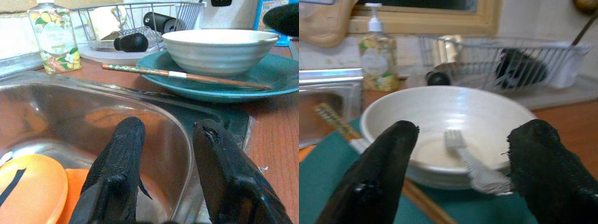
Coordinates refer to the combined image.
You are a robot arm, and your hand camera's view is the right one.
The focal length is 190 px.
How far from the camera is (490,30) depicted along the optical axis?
2.065ft

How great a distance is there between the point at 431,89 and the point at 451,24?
1.338 feet

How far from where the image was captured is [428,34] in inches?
22.06

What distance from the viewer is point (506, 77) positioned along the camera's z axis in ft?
1.352

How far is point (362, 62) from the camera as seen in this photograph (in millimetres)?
420

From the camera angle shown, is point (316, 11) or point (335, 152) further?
point (316, 11)

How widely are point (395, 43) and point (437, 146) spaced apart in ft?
0.988

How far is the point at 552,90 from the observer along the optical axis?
0.457 meters

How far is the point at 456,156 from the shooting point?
210 millimetres

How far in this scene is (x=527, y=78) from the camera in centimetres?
41.8

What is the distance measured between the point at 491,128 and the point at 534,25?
0.619m

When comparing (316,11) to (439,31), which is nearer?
(316,11)

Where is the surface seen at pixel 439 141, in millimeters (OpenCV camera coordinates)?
(-11, 38, 228)

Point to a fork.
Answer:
(470,163)

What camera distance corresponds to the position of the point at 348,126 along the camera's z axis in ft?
0.705

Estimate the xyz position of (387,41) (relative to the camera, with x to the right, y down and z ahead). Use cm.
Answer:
(-12.9, -14.7, 39.9)

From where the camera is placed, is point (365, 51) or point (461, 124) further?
point (365, 51)

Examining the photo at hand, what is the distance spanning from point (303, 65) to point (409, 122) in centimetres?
52.6
